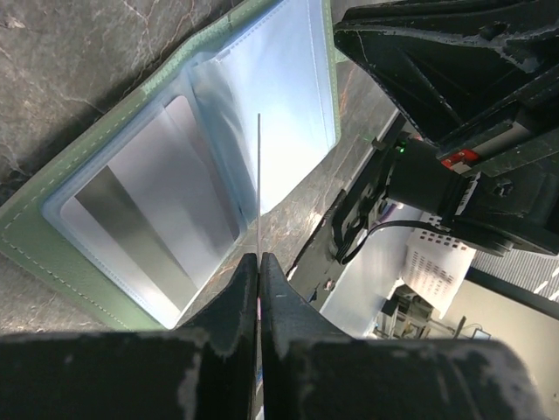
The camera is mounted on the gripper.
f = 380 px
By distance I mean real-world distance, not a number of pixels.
<question>How far is point column 64, row 52 to point column 458, row 228? Answer in a sentence.</question>
<answer>I get 31.5cm.</answer>
<question>Quick sanity check: point column 250, row 195 more than 10cm out from the camera?</question>
<answer>Yep</answer>
<question>What's the distance from my viewpoint to point column 231, row 57? Answer in a sentence.</question>
<answer>It's roughly 13.4cm from the lens.</answer>
<question>I want to know how far point column 508, row 19 is from the camera. Tell me briefly.</question>
<answer>Approximately 14.4cm.</answer>
<question>Between point column 458, row 228 and point column 64, row 52, which is further from where the shot was taken? Answer in a sentence.</question>
<answer>Point column 458, row 228 is the more distant one.</answer>
<question>Camera distance of point column 267, row 328? Tell me briefly.</question>
<answer>Roughly 7.6cm.</answer>
<question>how about point column 2, row 241, is it farther than 20cm from the camera</question>
<answer>Nope</answer>
